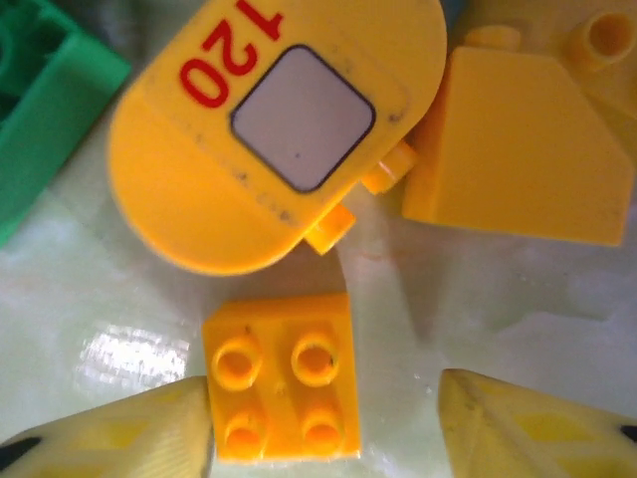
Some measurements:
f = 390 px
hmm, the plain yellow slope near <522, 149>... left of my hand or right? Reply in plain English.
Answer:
The side of the gripper that the plain yellow slope near <522, 149> is on is the right.
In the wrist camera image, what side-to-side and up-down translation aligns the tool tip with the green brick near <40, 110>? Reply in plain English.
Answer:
The gripper is lined up with the green brick near <40, 110> once it moves 0.058 meters to the left and 0.064 meters up.
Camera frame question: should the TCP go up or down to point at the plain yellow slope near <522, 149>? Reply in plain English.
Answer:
Pointing the TCP at the plain yellow slope near <522, 149> means moving it in the image up.
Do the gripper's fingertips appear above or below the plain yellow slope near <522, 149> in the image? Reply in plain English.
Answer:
In the image, the gripper's fingertips are below the plain yellow slope near <522, 149>.
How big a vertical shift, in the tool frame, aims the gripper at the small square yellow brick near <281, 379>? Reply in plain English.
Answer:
From the hand camera's perspective, the small square yellow brick near <281, 379> is offset from the gripper centerline by 0.013 meters up.
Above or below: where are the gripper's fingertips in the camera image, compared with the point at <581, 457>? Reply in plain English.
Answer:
The gripper's fingertips appear above the point at <581, 457> in the camera image.
